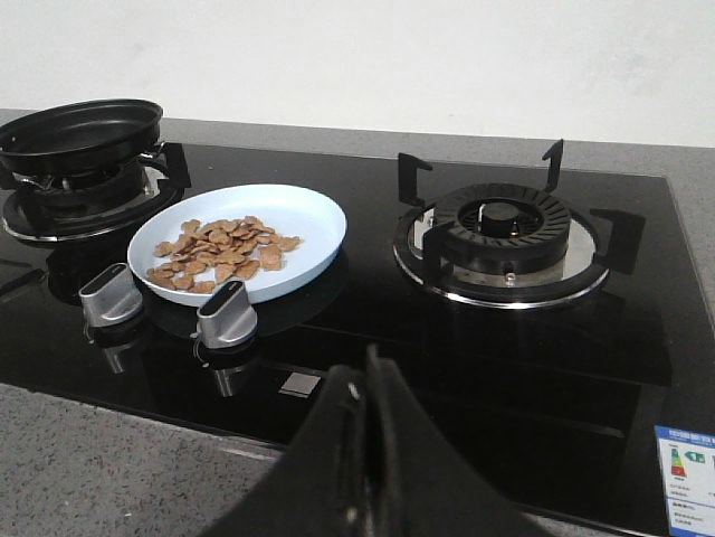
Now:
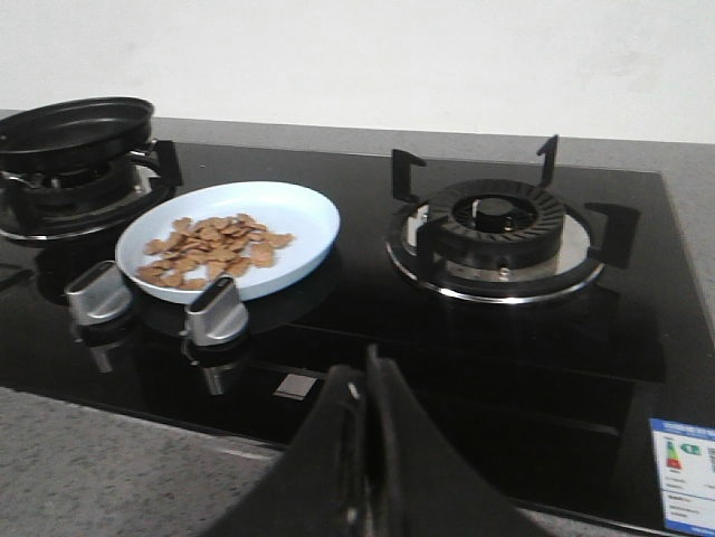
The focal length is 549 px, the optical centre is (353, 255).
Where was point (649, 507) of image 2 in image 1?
[653, 513]
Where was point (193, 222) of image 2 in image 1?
[202, 224]
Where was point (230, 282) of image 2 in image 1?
[240, 285]
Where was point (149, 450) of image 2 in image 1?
[162, 450]
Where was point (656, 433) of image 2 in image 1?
[661, 440]
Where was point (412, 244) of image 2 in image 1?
[419, 248]
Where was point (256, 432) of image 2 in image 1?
[267, 434]
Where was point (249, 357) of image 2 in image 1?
[259, 359]
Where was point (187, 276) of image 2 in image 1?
[196, 279]
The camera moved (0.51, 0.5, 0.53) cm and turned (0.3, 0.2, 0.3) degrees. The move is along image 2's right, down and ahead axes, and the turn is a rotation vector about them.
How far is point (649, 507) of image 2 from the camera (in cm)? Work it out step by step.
Same point in image 1: (653, 513)
Lens distortion: small
With the camera's turn undone = (653, 513) rotated by (-0.3, -0.2, -0.3) degrees = (653, 514)
Disparity in y = 514 - 507 = 7 px, too small to triangulate
Depth by eye ≈ 26.2 cm
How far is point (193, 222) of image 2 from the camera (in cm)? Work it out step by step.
Same point in image 1: (202, 224)
Lens distortion: small
With the camera's turn undone = (202, 224) rotated by (-0.3, -0.2, -0.3) degrees = (200, 228)
Disparity in x = 200 - 193 = 7 px, too small to triangulate
Depth by eye ≈ 51.9 cm
